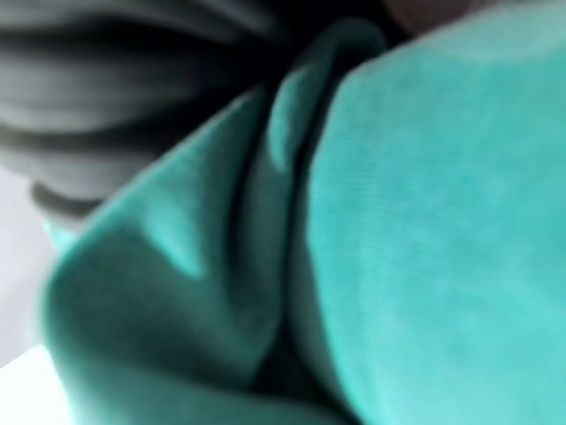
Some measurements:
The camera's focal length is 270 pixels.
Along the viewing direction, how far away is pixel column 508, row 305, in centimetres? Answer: I'd estimate 3.2 cm.
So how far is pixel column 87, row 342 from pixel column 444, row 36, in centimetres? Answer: Just about 7.5 cm.
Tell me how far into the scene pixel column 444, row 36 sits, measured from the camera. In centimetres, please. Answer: 4.2 cm from the camera.
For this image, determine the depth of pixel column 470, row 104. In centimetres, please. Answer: Somewhere near 3.8 cm.
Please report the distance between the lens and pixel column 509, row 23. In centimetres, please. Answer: Its depth is about 3.7 cm.
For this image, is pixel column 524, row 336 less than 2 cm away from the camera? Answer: no
